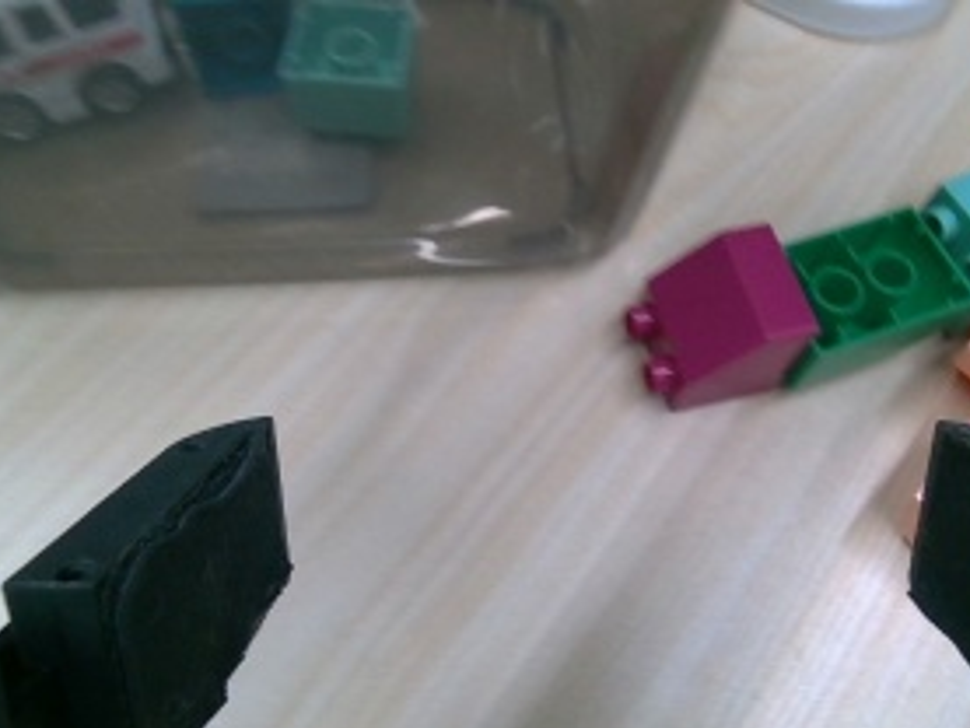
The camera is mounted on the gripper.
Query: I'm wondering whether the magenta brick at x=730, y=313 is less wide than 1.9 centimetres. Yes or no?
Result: no
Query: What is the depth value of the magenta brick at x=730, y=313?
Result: 178 millimetres
